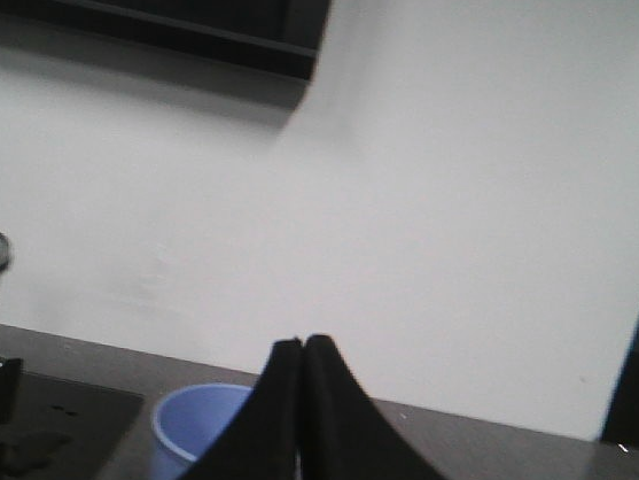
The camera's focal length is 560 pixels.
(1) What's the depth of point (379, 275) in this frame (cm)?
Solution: That's 60.1 cm.
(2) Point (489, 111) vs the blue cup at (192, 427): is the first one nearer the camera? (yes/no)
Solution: No.
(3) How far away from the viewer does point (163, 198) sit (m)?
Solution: That's 0.579 m.
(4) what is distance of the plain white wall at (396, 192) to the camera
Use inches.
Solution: 23.1 in.
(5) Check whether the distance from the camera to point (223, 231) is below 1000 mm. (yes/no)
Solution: Yes.
